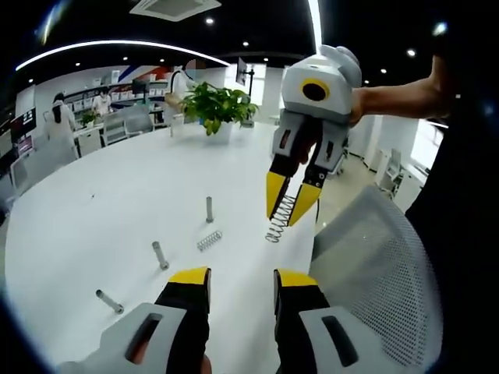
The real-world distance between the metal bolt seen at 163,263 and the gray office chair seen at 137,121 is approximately 235 cm.
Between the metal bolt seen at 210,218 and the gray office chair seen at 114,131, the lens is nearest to the metal bolt.
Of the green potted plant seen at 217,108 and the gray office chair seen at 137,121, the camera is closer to the green potted plant.
